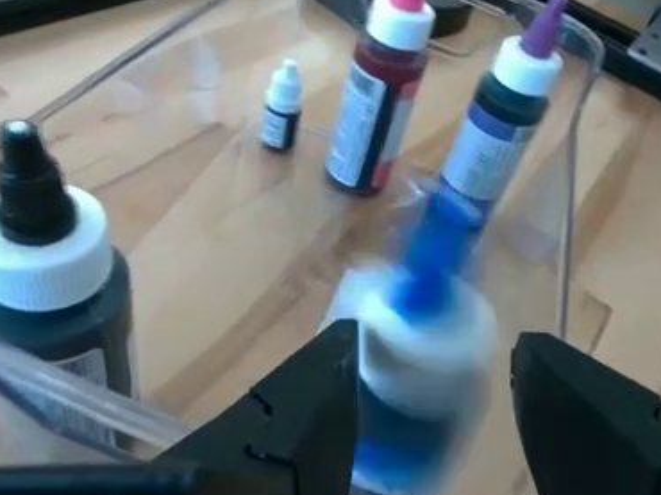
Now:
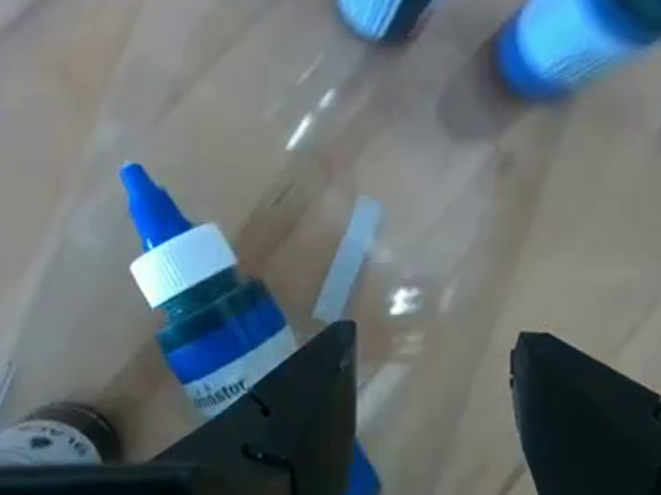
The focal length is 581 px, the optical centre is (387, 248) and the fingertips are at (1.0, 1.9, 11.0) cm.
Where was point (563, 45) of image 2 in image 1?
[472, 160]
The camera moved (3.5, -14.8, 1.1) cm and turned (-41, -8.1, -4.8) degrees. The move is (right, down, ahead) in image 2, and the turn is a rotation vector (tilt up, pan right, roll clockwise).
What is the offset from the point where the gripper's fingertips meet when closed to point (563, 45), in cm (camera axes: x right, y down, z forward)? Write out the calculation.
Match in image 1: (472, 160)
Lens distortion: small
Corrected for the turn = (472, 160) rotated by (41, 8.1, 4.8) degrees = (669, -436)
Shift in y = -436 - 45 = -481 px
Pixels from centre = -436 - 248 = -684 px
Depth = (focal length * move down - pixels from centre * move ahead) / shift = (581 * (-14.8) - (-684) * 1.1) / (-481) = (-8598.8 - (-752.4)) / (-481) = -7846.4 / (-481) = 16.3 cm
Right of the camera = (x - centre x) * depth / focal length = (563 - 387) * 16.3 / 581 = 4.9 cm
Down from the camera = (y - centre y) * depth / focal length = (45 - 248) * 16.3 / 581 = -5.7 cm
Offset = (right, down, depth) - fingertips = (4.9, -5.7, 16.3) - (1.0, 1.9, 11.0) = (3.9, -7.6, 5.3) cm
Between the fingers? no
